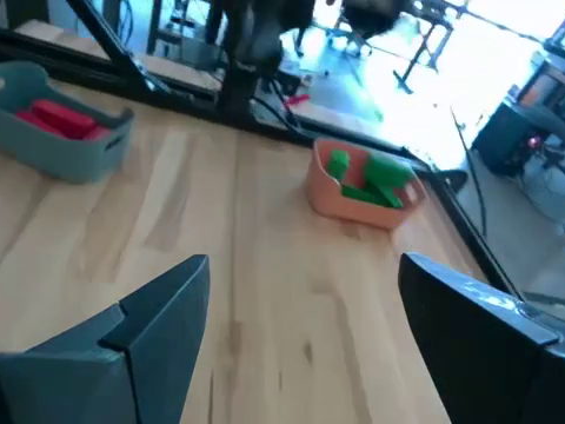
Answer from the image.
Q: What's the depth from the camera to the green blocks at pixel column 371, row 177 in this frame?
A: approx. 53.6 cm
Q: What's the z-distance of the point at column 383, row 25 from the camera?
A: approx. 28.3 cm
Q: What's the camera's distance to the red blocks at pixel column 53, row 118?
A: approx. 40.9 cm
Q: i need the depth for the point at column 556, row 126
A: approx. 298.8 cm
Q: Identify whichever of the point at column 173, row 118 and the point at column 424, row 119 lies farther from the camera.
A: the point at column 424, row 119
